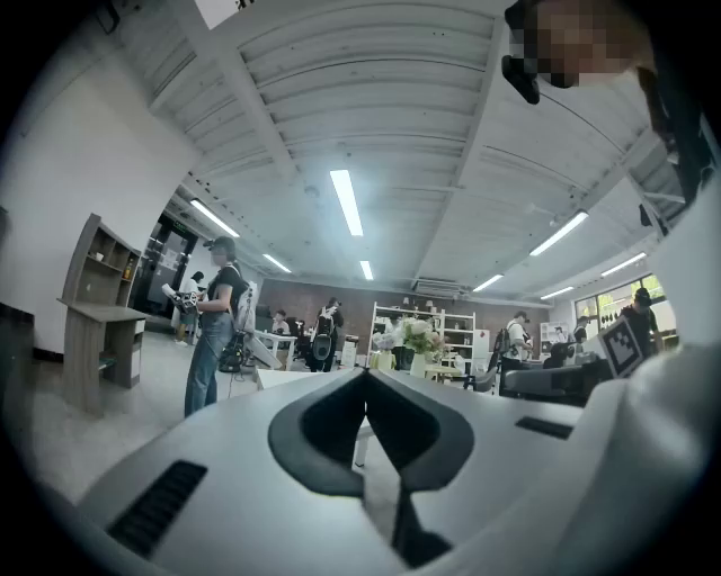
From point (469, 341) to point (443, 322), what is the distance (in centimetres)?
99.7

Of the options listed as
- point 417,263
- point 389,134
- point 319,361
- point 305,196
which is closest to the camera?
point 389,134

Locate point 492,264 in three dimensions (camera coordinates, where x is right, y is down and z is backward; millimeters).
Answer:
(3128, -543, -3494)

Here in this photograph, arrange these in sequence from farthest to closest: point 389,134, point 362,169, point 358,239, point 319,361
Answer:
point 358,239 > point 319,361 > point 362,169 > point 389,134

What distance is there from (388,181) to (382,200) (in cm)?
36.5

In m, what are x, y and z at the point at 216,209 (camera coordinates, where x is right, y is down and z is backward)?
(-2.893, -1.549, -2.599)

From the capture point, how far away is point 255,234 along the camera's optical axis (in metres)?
3.663

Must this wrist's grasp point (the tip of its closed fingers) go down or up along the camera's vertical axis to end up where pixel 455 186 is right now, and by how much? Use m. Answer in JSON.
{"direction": "up", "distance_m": 1.219}

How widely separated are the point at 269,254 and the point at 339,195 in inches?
126.97

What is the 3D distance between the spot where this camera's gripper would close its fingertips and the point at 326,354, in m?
3.134

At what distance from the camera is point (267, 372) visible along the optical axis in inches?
29.13

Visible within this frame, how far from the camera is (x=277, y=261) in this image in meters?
4.420

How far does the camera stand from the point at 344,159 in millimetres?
1708

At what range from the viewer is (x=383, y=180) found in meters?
1.974

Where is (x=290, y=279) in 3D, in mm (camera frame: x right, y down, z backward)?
(-2336, -256, -5247)

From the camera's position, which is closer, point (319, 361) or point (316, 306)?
point (319, 361)

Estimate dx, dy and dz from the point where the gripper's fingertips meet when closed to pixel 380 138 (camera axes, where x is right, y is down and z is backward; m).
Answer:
(0.176, -1.605, -1.326)

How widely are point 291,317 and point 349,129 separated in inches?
144.70

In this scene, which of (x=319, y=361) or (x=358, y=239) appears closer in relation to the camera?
(x=319, y=361)

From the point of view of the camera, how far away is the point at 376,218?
2.748 metres

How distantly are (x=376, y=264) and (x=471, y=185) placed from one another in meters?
3.071

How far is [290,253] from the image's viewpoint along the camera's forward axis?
14.910ft

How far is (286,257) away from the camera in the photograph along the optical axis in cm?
480.7

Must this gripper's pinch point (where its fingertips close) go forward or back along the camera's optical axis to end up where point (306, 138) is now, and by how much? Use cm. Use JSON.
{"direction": "forward", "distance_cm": 137.4}

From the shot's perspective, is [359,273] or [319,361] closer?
[319,361]

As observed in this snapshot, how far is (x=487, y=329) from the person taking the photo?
14.296 feet

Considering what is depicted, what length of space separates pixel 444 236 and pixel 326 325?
9.022ft
